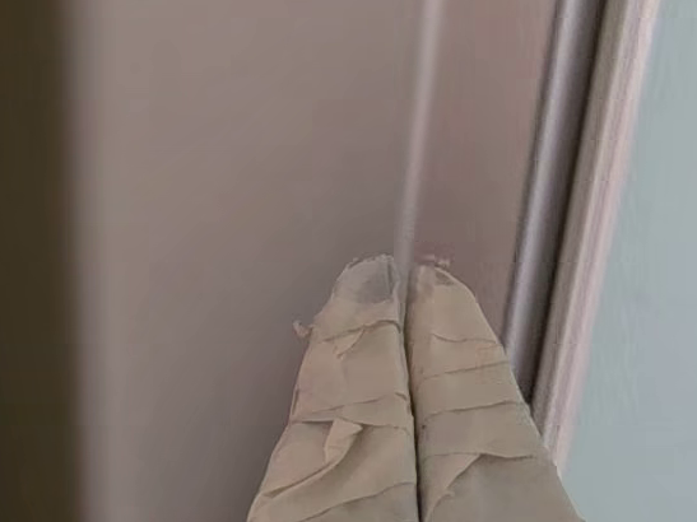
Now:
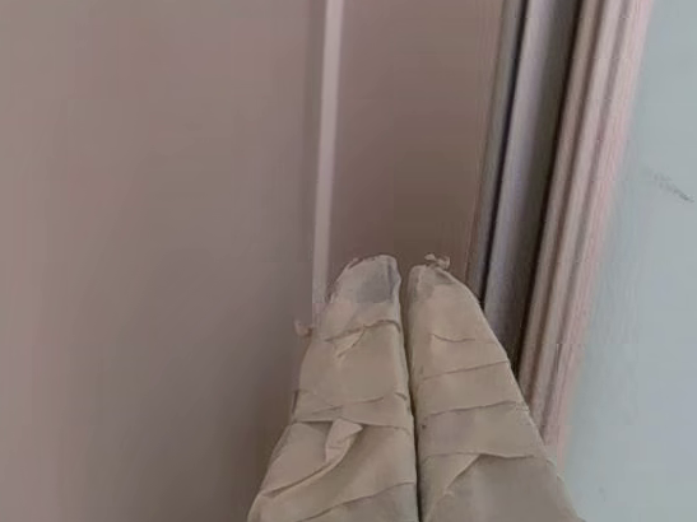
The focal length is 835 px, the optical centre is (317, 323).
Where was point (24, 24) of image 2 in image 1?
[200, 164]
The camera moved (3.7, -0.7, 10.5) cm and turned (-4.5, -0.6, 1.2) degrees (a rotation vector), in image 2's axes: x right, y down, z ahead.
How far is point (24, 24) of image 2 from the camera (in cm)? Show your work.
In image 1: (200, 164)
Lens distortion: small
Without the rotation = (200, 164) rotated by (4.5, 0.6, -1.2) degrees = (203, 98)
Shift in x = 203 - 24 = 179 px
Pixels from centre = 203 - 317 = -114 px
Depth = (focal length * move right - pixels from centre * move ahead) / shift = (835 * 3.7 - (-114) * 10.5) / 179 = (3089.5 - (-1197)) / 179 = 4286.5 / 179 = 23.9 cm
